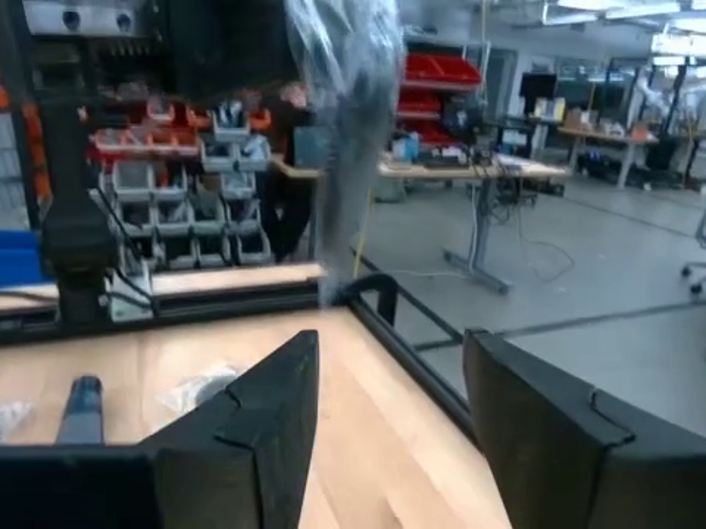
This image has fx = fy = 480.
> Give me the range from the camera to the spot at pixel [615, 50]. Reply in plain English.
Relative to the camera, the spot at pixel [615, 50] sits at a depth of 508.7 cm.
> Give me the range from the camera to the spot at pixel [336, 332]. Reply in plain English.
Relative to the camera, the spot at pixel [336, 332] sits at a depth of 65.4 cm.
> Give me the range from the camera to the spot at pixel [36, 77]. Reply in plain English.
Relative to the camera, the spot at pixel [36, 77] sits at a depth of 16.1 cm.
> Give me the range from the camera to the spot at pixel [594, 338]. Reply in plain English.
Relative to the camera, the spot at pixel [594, 338] sits at a depth of 248.4 cm.
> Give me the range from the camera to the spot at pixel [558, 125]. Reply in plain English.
Relative to the camera, the spot at pixel [558, 125] sits at a depth of 516.9 cm.
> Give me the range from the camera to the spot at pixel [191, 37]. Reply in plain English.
Relative to the camera, the spot at pixel [191, 37] sits at a depth of 18.2 cm.
